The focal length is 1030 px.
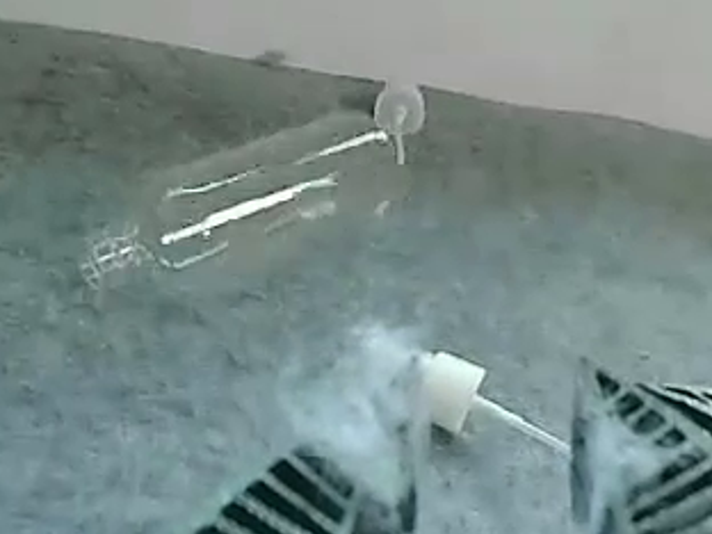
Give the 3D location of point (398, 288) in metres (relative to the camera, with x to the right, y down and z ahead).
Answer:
(0.015, 0.008, 0.378)

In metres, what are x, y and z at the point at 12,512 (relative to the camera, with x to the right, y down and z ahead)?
(-0.081, 0.058, 0.261)

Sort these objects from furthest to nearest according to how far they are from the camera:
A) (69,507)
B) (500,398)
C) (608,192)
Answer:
(608,192), (500,398), (69,507)

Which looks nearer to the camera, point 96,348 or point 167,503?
point 167,503

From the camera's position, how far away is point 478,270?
1.323 ft

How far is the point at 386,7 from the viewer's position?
1.670ft

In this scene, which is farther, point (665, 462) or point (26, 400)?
point (26, 400)

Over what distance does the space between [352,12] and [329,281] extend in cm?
18.9

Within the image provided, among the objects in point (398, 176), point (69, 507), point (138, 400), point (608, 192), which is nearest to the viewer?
point (69, 507)

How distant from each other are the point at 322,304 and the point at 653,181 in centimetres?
23.8

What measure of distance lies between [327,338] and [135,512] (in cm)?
9.4

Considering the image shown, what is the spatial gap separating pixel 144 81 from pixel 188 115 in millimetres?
27

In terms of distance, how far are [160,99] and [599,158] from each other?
0.223 meters

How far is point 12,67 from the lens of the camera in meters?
0.420

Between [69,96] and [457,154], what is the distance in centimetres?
16.9

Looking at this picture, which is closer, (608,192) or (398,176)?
(398,176)

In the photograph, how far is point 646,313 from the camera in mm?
414

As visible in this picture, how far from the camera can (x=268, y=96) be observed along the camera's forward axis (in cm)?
46.1

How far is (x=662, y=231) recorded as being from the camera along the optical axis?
477 millimetres

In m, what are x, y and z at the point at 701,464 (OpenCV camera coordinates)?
(0.035, 0.020, 0.102)

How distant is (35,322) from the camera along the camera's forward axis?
31.4 centimetres

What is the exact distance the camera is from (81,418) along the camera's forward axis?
0.290 metres

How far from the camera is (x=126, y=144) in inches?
15.76
